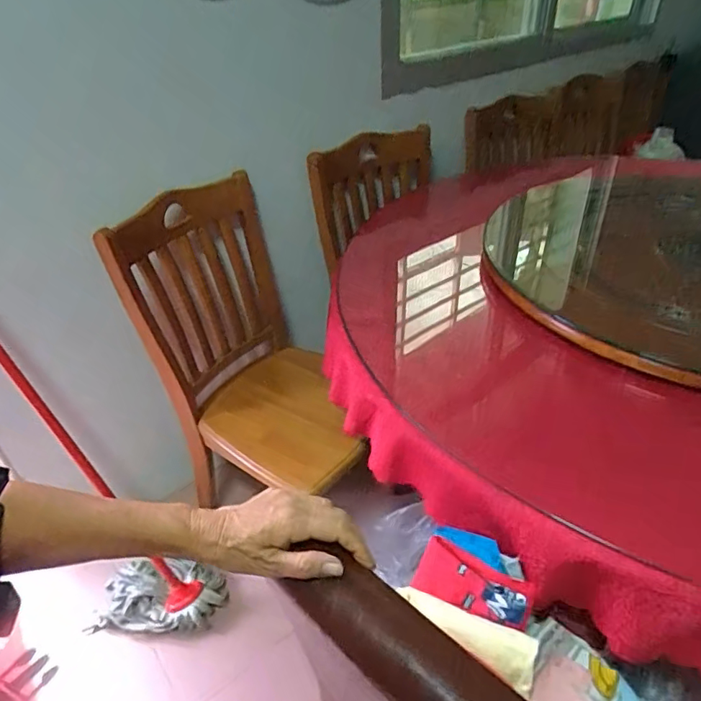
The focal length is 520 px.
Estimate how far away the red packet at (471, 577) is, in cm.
64.6
